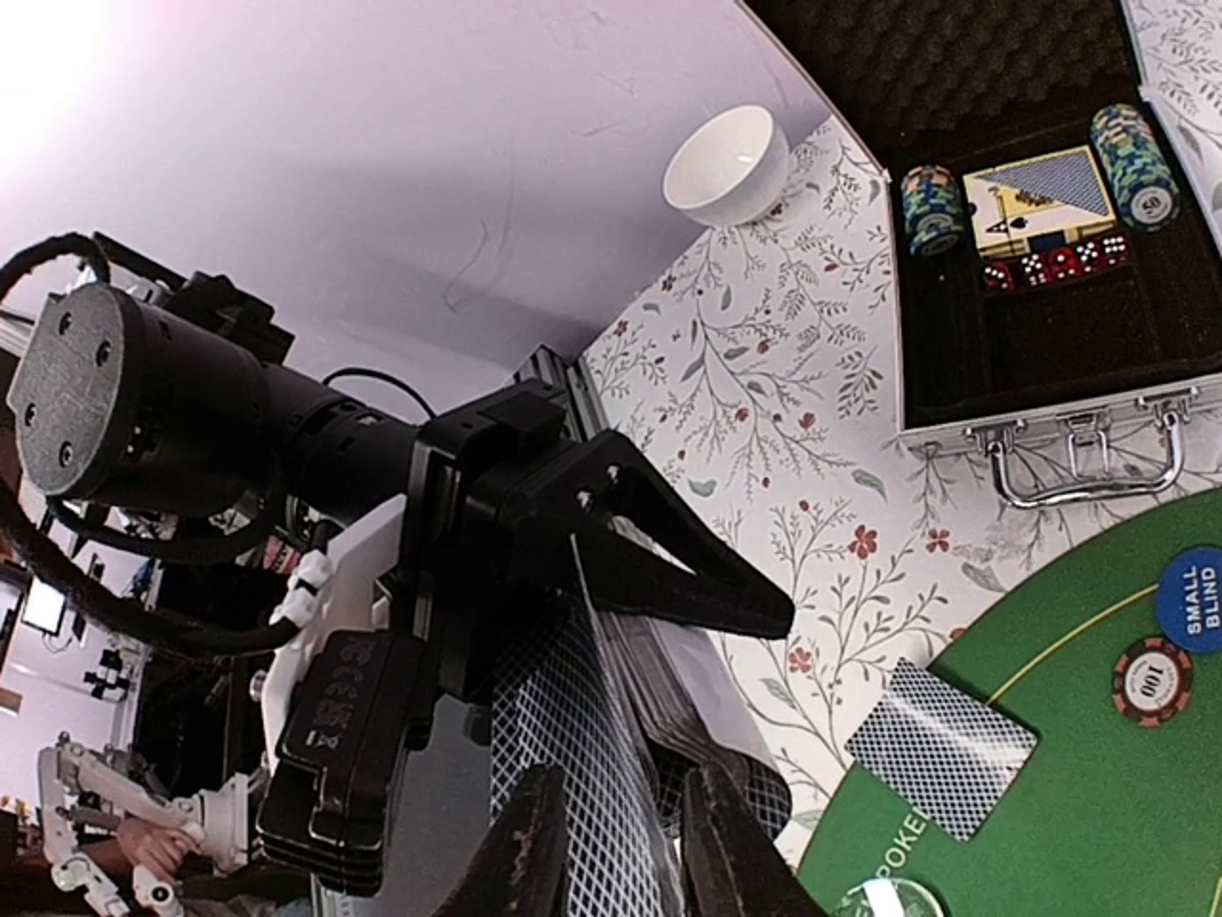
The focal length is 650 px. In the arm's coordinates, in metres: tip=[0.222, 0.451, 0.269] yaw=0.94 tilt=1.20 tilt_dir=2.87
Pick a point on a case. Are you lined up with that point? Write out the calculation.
Case: at (965, 86)
Going straight down, the gripper lands at: (792, 797)
Offset right in the image: about 0.151 m
Offset up in the image: about 0.365 m
Image right, in the arm's axes = (cos(yaw), sin(yaw)) = (cos(0.94), sin(0.94)) = (0.590, 0.808)
Image up, in the arm's axes = (-sin(yaw), cos(yaw)) = (-0.808, 0.590)
Move = offset right * image right + offset up * image up = 0.151 * (0.590, 0.808) + 0.365 * (-0.808, 0.590) = (-0.206, 0.337) m
Target = tip + move = (0.222, 0.451) + (-0.206, 0.337) = (0.016, 0.788) m
Distance to move = sqrt((-0.206)^2 + 0.337^2) = 0.395 m
Lined up (within 0.02 m)? 0.395 >= 0.02, so no
